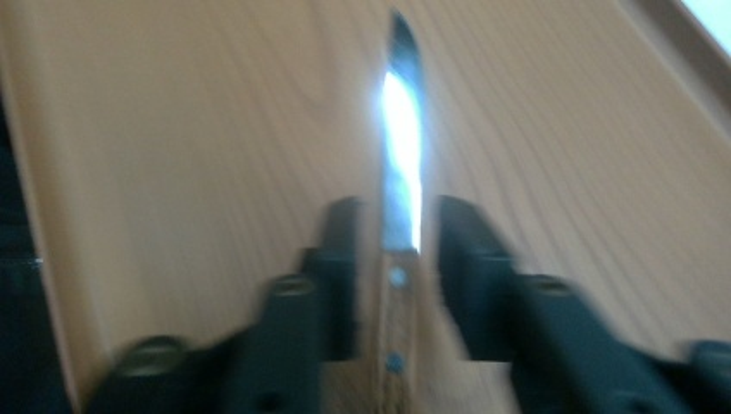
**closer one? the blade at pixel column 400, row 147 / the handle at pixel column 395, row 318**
The handle is in front.

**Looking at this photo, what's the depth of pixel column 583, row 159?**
Estimated at 145 millimetres.

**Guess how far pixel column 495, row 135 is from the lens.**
Maybe 150 millimetres.

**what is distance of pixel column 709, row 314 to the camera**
I'd estimate 128 millimetres.

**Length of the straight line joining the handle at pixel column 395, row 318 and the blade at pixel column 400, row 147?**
Straight line: 67 millimetres.

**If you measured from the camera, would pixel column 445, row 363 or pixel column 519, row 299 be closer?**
I'd say pixel column 519, row 299.

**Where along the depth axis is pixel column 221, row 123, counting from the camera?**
About 162 millimetres.

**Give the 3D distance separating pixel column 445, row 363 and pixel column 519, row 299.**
Just about 73 millimetres.

